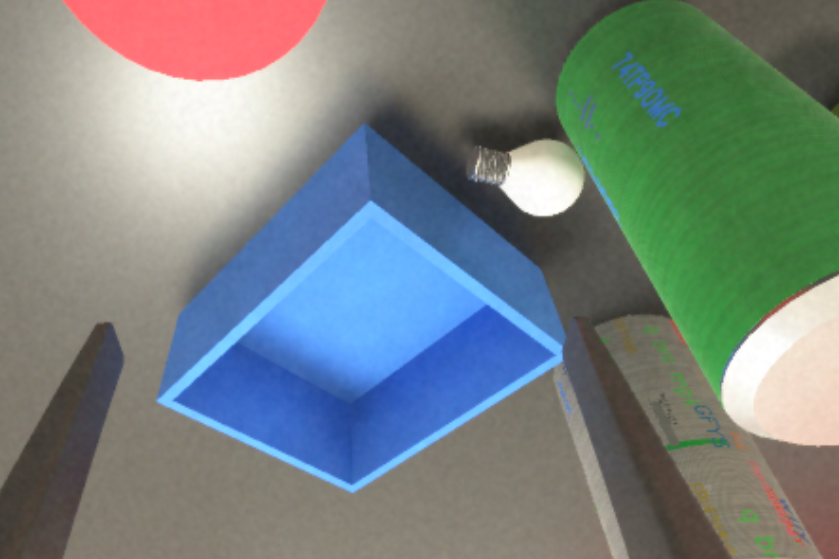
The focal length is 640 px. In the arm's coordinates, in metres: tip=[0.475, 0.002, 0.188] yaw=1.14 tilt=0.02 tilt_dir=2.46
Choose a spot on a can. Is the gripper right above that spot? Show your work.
Can: at (769, 230)
Going straight down, the gripper lands at: (339, 72)
Offset right in the image ≈ 0.079 m
Offset up in the image ≈ 0.017 m (measured parallel to the ground, though from here the point appears below the landing spot)
Image right, in the arm's axes = (cos(yaw), sin(yaw)) = (cos(1.14), sin(1.14)) = (0.418, 0.909)
Image up, in the arm's axes = (-sin(yaw), cos(yaw)) = (-0.909, 0.418)
Move = offset right × image right + offset up × image up = 0.079 × (0.418, 0.909) + 0.017 × (-0.909, 0.418) = (0.018, 0.079) m
Goal = tip + move = (0.475, 0.002) + (0.018, 0.079) = (0.493, 0.081) m
Distance to move = √(0.018² + 0.079²) = 0.081 m
Lined up (within 0.02 m)? 0.081 ≥ 0.02, so no
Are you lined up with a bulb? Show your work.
Bulb: at (531, 175)
Going straight down, the gripper lands at: (339, 72)
Offset right in the image ≈ 0.064 m
Offset up in the image ≈ -0.027 m
Image right, in the arm's axes = (cos(yaw), sin(yaw)) = (cos(1.14), sin(1.14)) = (0.418, 0.909)
Image up, in the arm's axes = (-sin(yaw), cos(yaw)) = (-0.909, 0.418)
Move = offset right × image right + offset up × image up = 0.064 × (0.418, 0.909) + (-0.027) × (-0.909, 0.418) = (0.051, 0.047) m
Goal = tip + move = (0.475, 0.002) + (0.051, 0.047) = (0.526, 0.049) m
Distance to move = √(0.051² + 0.047²) = 0.069 m
Lined up (within 0.02 m)? 0.069 ≥ 0.02, so no
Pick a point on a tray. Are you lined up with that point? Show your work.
Tray: at (362, 323)
Going straight down, the gripper lands at: (339, 72)
Offset right in the image ≈ 0.008 m
Offset up in the image ≈ -0.114 m
Image right, in the arm's axes = (cos(yaw), sin(yaw)) = (cos(1.14), sin(1.14)) = (0.418, 0.909)
Image up, in the arm's axes = (-sin(yaw), cos(yaw)) = (-0.909, 0.418)
Move = offset right × image right + offset up × image up = 0.008 × (0.418, 0.909) + (-0.114) × (-0.909, 0.418) = (0.107, -0.040) m
Goal = tip + move = (0.475, 0.002) + (0.107, -0.040) = (0.582, -0.038) m
Distance to move = √(0.107² + (-0.040)²) = 0.114 m
Lined up (within 0.02 m)? 0.114 ≥ 0.02, so no
